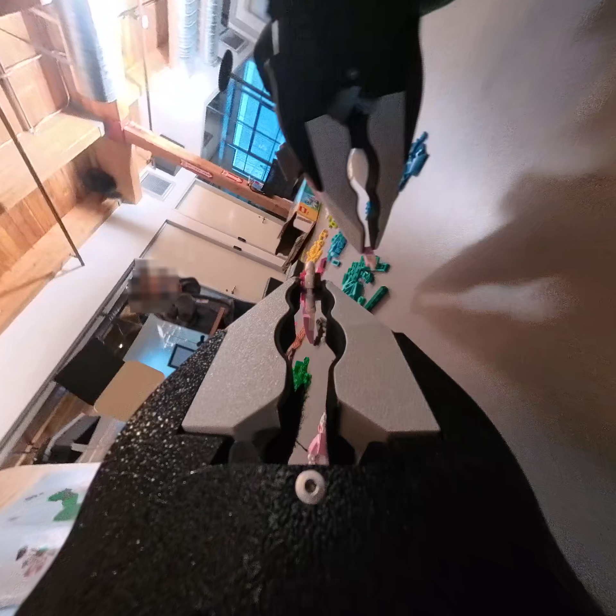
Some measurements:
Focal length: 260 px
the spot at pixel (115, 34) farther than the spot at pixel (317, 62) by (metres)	2.122
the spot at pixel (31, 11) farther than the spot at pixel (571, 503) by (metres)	2.274
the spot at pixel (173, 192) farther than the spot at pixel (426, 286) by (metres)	4.564
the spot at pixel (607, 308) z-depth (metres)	0.091
